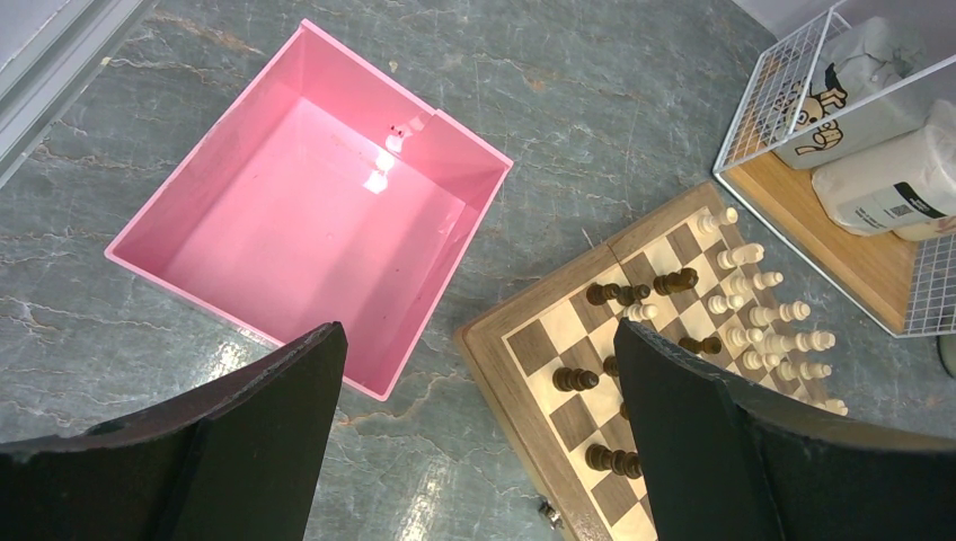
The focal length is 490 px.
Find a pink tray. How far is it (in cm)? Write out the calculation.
Location: (303, 228)
Edges: (244, 327), (381, 72)
Apparent size = sqrt((381 - 244)**2 + (327 - 72)**2) = 289 px
Real size ~ 17.6 cm
Distance = focal length * real size / apparent size = 490 * 17.6 / 289 = 29.8 cm
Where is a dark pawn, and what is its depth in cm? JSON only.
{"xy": [572, 380], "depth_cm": 32.5}
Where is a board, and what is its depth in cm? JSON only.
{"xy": [546, 331], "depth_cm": 35.3}
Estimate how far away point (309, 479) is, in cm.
11.7
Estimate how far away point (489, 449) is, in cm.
34.5
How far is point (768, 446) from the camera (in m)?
0.070
